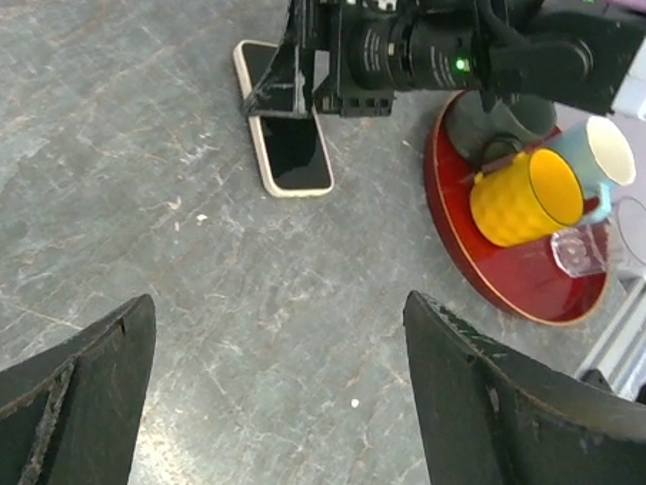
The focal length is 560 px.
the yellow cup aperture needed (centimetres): 8
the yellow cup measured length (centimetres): 11
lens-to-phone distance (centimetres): 51
